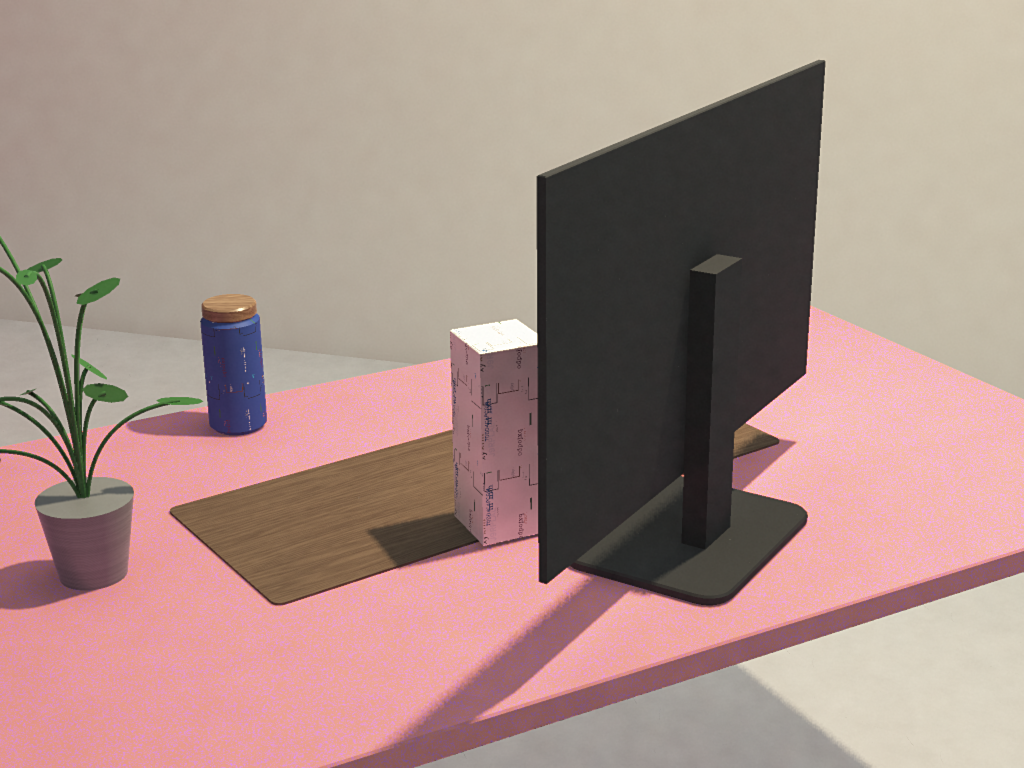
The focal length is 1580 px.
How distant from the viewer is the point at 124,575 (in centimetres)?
146.0

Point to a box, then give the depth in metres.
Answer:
[495,430], 1.468 metres

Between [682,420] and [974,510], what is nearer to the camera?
[682,420]

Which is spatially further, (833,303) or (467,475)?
(833,303)

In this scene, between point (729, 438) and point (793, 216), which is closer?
point (729, 438)

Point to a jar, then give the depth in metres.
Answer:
(233, 364), 1.729 metres

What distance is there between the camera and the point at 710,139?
138.0 cm

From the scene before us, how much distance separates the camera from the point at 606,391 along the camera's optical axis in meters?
1.300

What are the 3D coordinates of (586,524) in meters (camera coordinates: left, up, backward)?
(-0.062, -0.117, -1.314)

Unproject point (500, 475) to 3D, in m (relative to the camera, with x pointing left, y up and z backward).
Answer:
(0.011, -0.086, -1.487)

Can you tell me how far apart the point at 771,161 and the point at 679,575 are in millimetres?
405

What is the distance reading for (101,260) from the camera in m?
4.452

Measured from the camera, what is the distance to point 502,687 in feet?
4.203

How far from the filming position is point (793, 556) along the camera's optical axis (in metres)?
1.485

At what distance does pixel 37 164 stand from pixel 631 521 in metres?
3.297

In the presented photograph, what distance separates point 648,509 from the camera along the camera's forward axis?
1.559 metres

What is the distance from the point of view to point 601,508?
1333mm

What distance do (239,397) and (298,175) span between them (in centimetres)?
249.6

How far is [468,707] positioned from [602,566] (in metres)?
0.245
